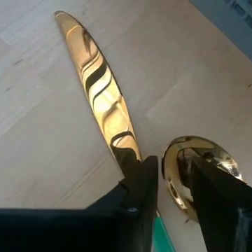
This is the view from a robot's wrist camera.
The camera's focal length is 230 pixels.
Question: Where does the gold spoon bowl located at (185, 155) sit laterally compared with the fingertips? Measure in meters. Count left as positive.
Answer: -0.011

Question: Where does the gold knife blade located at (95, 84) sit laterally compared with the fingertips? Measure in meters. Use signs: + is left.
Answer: +0.039

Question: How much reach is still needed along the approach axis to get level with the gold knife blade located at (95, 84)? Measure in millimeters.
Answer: 31

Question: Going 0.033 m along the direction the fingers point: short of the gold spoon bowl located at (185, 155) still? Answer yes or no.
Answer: No

